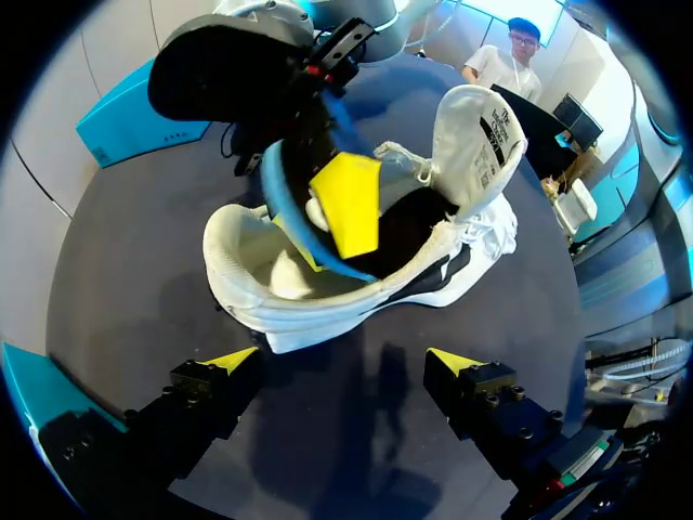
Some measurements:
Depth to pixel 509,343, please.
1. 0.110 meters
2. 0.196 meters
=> 2
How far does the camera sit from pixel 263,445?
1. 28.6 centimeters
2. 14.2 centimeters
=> 2
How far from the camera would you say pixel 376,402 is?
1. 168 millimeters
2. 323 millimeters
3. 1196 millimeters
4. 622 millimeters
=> 1
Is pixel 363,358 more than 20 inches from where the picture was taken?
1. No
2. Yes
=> 1
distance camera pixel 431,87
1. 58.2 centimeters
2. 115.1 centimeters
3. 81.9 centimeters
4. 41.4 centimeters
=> 4
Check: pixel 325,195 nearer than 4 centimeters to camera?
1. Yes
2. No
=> 2
